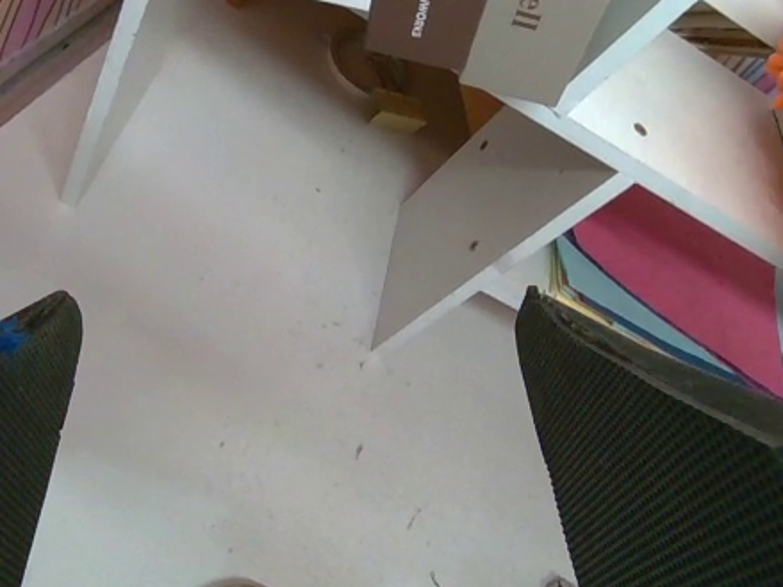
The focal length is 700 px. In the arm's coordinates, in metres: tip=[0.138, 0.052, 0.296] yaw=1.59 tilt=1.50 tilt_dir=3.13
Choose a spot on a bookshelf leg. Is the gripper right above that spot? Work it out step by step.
Bookshelf leg: at (516, 186)
Going straight down, the gripper lands at: (56, 549)
Error right in the image ~ 0.206 m
Error up in the image ~ 0.193 m
Image right, in the arm's axes = (cos(yaw), sin(yaw)) = (cos(1.59), sin(1.59)) = (-0.019, 1.000)
Image up, in the arm's axes = (-sin(yaw), cos(yaw)) = (-1.000, -0.019)
Move = error right * image right + error up * image up = 0.206 * (-0.019, 1.000) + 0.193 * (-1.000, -0.019) = (-0.197, 0.202) m
Goal = tip + move = (0.138, 0.052) + (-0.197, 0.202) = (-0.059, 0.254) m
Length of the move = sqrt((-0.197)**2 + 0.202**2) = 0.282 m
Lined up (within 0.02 m)? 0.282 >= 0.02, so no
